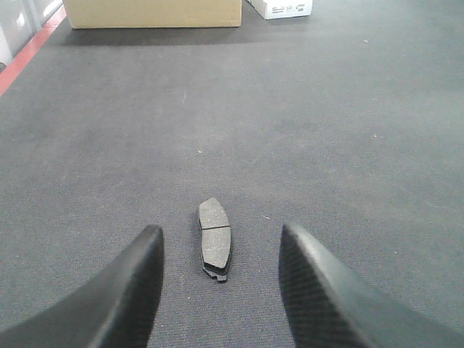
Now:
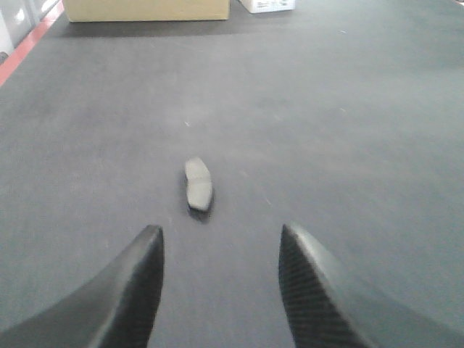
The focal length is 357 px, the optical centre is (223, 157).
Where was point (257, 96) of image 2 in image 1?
[277, 118]
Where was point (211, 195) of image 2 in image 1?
[229, 246]
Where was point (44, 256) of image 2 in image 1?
hidden
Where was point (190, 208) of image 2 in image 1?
[205, 263]
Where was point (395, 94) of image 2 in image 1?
[431, 117]
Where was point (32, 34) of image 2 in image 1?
[32, 42]
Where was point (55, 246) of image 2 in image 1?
hidden
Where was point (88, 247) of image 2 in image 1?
hidden
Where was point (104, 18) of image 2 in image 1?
[109, 24]
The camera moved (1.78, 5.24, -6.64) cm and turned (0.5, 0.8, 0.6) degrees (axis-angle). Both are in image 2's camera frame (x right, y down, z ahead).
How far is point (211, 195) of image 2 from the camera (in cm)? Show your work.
In image 1: (229, 246)
Lens distortion: small
Corrected for the turn = (229, 246) rotated by (-0.5, -0.8, -0.6) degrees = (225, 249)
Parallax in y = 249 − 195 = 54 px
Pixels from centre = 249 − 157 = 92 px
Depth = (focal length × move down − pixels from centre × move ahead) / parallax = (357 × 5.24 − 92 × (-6.64)) / 54 = (1870.68 − (-610.88)) / 54 = 2481.56 / 54 = 46.0 cm
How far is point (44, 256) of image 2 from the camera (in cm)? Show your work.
In image 1: hidden, so can't triangulate
Depth ≈ 39.5 cm
